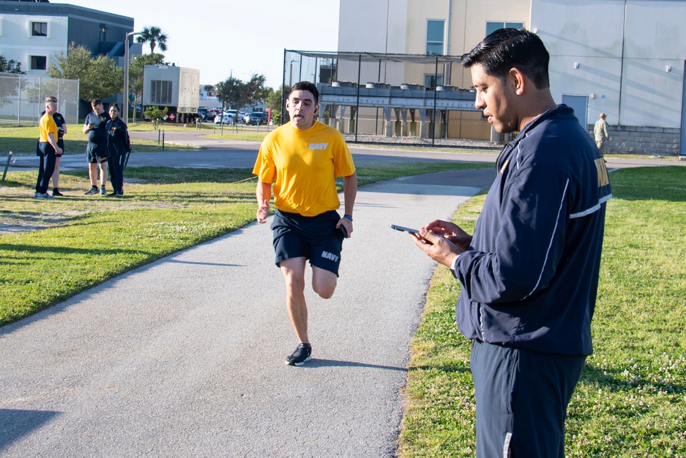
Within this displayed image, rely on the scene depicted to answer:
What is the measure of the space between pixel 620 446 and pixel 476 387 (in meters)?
1.98

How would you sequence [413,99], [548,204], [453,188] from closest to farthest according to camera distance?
[548,204] < [453,188] < [413,99]

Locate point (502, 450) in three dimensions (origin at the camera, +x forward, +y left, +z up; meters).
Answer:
(2.39, -0.50, -0.69)

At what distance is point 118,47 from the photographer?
248 feet

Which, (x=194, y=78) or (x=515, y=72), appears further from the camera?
(x=194, y=78)

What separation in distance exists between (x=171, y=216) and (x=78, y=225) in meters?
1.52

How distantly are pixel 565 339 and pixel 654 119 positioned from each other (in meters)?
40.7

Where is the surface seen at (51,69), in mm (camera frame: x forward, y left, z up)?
(62844, 23934, 13068)

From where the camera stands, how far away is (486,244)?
243 cm

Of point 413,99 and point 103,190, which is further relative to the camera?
point 413,99

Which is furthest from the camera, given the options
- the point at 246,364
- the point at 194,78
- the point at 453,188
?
the point at 194,78

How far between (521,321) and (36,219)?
11359 millimetres

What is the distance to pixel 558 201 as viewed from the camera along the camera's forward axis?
221cm

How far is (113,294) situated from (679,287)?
5.80 meters

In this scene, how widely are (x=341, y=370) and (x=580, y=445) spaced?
184cm

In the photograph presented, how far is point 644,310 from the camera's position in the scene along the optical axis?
710 cm

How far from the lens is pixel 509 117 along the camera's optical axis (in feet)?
8.09

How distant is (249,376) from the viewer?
521cm

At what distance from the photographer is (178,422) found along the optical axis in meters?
4.38

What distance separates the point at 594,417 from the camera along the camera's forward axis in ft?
14.7

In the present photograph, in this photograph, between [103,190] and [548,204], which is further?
[103,190]

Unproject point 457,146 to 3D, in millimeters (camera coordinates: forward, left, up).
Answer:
(39844, -5977, 4277)

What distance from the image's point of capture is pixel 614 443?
4148 millimetres
